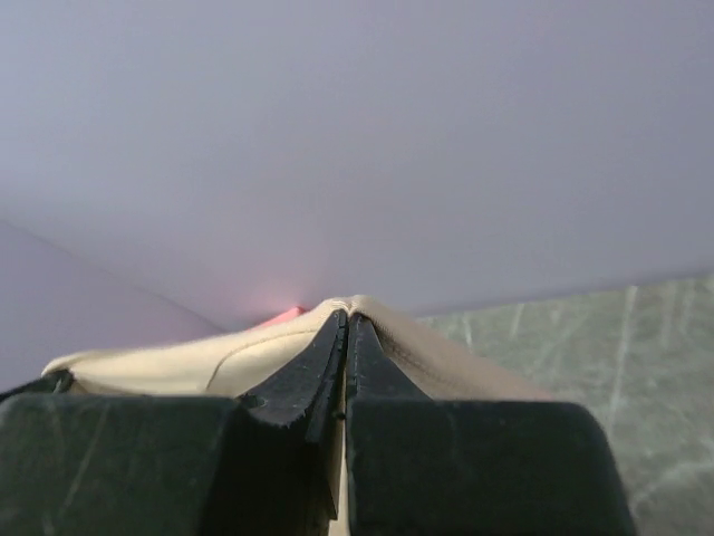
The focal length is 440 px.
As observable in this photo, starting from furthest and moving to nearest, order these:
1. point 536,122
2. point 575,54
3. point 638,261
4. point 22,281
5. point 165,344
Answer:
point 165,344
point 22,281
point 638,261
point 536,122
point 575,54

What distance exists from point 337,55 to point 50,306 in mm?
707

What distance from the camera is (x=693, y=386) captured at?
0.490m

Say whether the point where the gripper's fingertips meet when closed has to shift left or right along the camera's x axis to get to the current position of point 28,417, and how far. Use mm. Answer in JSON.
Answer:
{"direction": "left", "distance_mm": 20}

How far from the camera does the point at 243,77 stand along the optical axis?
0.403 m

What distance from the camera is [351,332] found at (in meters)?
0.121

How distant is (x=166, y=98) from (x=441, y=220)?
0.330 metres

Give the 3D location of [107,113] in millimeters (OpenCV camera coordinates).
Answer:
(-281, -166, 471)

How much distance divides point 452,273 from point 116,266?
0.627 meters

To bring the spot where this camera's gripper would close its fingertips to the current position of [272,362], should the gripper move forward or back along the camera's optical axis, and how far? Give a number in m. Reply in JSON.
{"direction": "forward", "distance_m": 0.043}

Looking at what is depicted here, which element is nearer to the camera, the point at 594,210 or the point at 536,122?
the point at 536,122

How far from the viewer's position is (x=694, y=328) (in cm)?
51.7

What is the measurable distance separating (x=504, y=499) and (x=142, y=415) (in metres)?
0.027

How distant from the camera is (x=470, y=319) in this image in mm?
709

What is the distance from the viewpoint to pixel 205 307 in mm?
930

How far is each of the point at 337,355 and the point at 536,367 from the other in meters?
0.571

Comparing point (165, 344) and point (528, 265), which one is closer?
point (528, 265)

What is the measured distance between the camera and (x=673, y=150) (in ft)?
1.291

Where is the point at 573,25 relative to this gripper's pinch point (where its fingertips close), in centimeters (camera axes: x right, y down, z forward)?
(15.7, -19.4, 16.6)

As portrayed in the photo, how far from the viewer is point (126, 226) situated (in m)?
0.683

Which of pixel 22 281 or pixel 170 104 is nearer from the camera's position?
pixel 170 104

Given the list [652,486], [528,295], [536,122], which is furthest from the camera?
[528,295]

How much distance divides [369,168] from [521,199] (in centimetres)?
17.1

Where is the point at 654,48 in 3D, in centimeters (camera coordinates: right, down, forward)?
(21.3, -16.1, 32.1)

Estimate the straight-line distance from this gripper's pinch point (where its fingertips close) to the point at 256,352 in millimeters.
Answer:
68

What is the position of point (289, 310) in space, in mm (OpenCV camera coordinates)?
(-151, 88, 861)

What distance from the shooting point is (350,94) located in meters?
0.400
